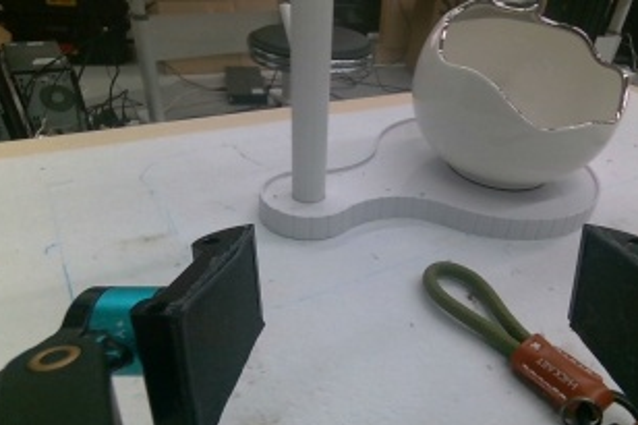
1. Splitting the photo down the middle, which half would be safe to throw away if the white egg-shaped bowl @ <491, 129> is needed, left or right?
left
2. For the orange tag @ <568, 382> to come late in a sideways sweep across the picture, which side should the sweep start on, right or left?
left
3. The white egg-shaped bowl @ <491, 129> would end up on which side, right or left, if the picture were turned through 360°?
right
